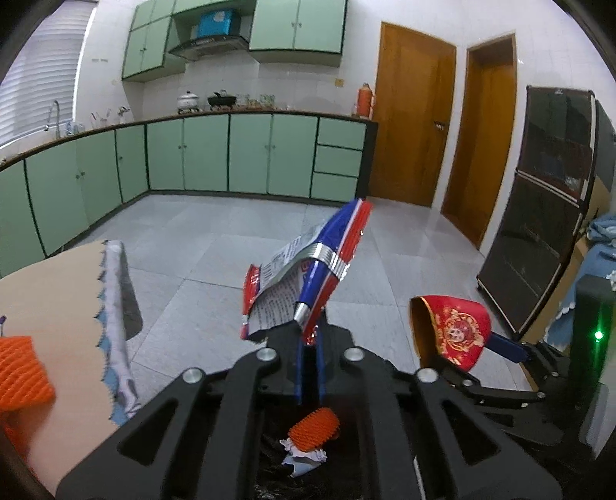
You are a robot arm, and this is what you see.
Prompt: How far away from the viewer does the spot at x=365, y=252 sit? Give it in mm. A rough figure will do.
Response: approximately 1360 millimeters

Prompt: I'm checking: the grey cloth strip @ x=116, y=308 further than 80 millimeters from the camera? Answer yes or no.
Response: yes

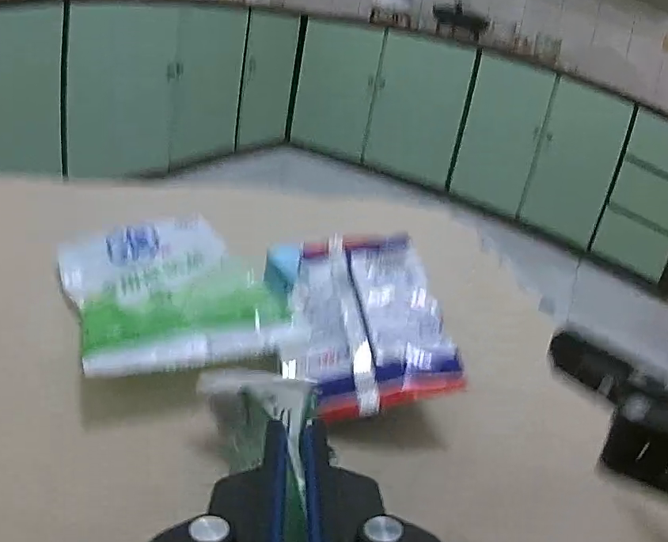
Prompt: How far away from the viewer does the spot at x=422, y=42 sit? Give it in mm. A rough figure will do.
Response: approximately 2060 millimeters

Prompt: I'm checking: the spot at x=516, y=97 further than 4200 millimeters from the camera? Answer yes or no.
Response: no

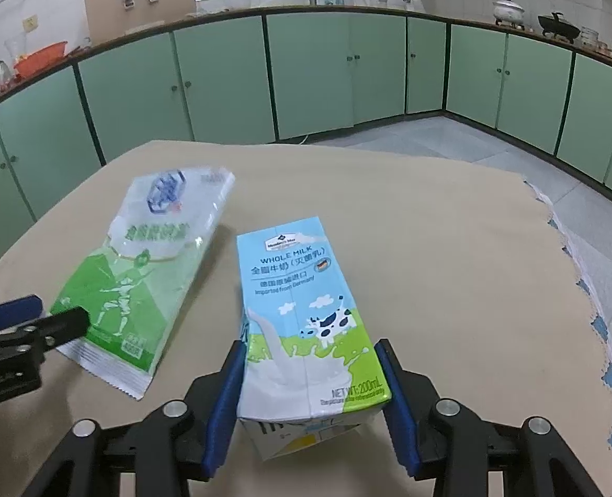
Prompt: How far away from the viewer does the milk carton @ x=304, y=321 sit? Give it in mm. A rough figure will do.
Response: approximately 119 millimeters

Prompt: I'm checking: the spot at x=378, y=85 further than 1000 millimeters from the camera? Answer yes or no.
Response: yes

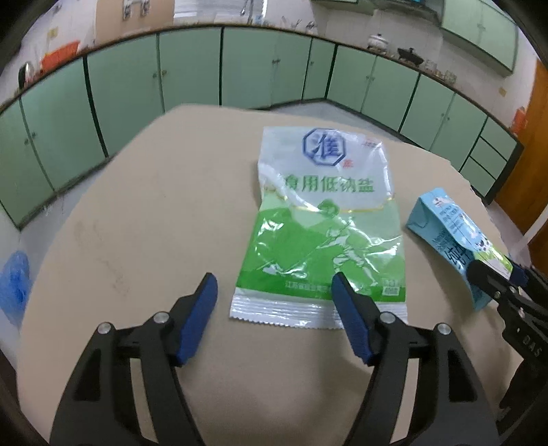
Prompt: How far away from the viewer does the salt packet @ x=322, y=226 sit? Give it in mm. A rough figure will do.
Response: approximately 145 millimeters

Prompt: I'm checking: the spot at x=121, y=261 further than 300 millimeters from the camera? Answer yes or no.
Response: no

